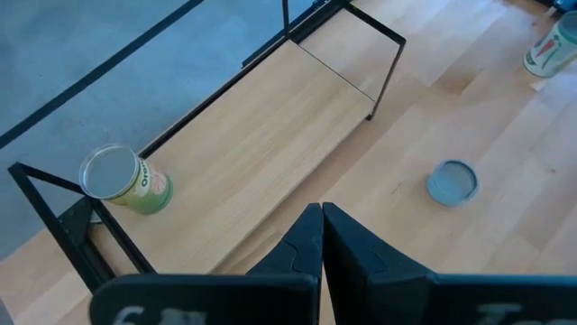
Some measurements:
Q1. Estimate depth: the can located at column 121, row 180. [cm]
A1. 33.8 cm.

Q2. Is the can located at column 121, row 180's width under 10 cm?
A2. Yes.

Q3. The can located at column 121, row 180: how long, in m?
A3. 0.115 m.

